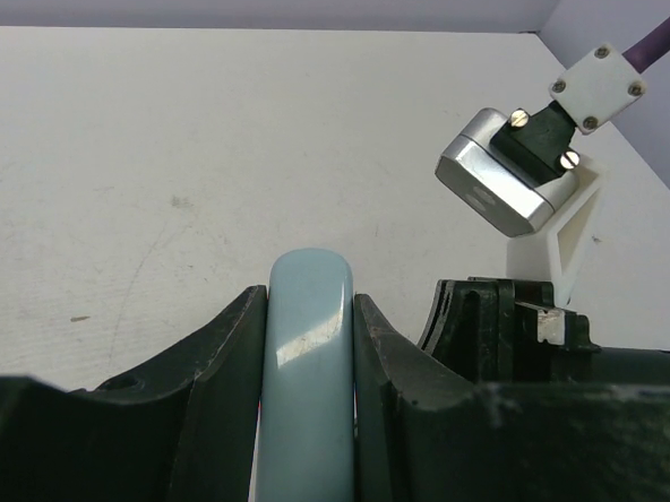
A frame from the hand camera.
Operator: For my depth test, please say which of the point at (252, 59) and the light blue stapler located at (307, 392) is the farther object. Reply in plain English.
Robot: The point at (252, 59) is further.
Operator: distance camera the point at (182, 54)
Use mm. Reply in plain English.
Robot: Estimated at 501 mm.
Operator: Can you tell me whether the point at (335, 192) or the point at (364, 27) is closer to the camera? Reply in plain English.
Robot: That would be the point at (335, 192).
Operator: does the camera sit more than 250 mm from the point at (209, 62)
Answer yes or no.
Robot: yes
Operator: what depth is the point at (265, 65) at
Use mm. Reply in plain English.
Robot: Around 527 mm.
